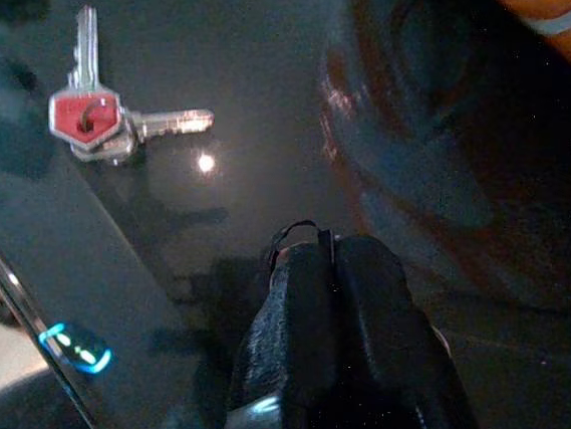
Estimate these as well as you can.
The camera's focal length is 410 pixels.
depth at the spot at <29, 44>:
13.8 cm
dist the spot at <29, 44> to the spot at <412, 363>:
15.4 cm
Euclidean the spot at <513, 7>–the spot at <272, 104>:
9.9 cm
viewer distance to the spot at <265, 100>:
14.0 cm
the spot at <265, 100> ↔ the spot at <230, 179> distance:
3.1 cm
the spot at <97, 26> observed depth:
13.9 cm
